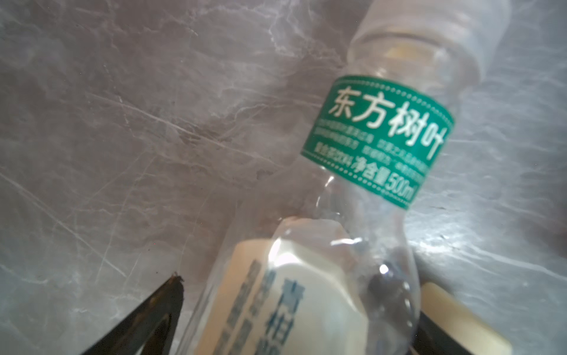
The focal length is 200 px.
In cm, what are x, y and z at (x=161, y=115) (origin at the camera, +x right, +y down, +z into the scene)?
(-6.5, -3.1, 11.2)

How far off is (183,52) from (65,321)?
198 mm

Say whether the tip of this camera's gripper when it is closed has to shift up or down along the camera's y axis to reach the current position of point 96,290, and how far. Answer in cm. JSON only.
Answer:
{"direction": "down", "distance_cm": 2.5}

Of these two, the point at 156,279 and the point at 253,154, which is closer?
the point at 253,154

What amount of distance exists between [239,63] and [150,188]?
0.280 feet

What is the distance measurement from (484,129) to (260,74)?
0.353 ft

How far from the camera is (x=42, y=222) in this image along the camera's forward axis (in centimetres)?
13.6

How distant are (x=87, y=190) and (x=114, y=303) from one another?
0.075 metres

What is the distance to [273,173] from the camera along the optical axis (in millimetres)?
108

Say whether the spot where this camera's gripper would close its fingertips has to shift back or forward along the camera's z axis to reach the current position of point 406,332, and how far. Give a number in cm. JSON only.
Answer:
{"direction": "back", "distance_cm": 2.5}

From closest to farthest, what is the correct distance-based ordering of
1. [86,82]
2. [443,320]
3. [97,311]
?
[443,320]
[86,82]
[97,311]

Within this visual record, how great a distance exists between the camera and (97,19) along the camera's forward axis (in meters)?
0.110

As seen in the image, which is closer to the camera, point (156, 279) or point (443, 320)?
point (443, 320)

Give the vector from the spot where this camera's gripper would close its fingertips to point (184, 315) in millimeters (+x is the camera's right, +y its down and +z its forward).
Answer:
(-59, 36, 36)

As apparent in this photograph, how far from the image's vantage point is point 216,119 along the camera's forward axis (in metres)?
0.108

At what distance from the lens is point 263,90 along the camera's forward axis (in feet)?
0.336

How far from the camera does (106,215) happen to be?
5.02 inches

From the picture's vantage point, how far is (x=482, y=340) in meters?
0.076

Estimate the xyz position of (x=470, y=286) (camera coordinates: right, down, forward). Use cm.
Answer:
(10.0, 5.4, 10.2)

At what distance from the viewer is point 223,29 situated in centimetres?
10.1

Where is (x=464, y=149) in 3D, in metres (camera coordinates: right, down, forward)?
(0.088, -0.011, 0.094)

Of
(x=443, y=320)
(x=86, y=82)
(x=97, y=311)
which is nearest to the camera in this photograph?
(x=443, y=320)

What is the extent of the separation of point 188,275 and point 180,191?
5.0 centimetres

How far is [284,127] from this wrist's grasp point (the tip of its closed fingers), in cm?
7.4

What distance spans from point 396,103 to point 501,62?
0.225ft

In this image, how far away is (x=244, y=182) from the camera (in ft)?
0.365

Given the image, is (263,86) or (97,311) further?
(97,311)
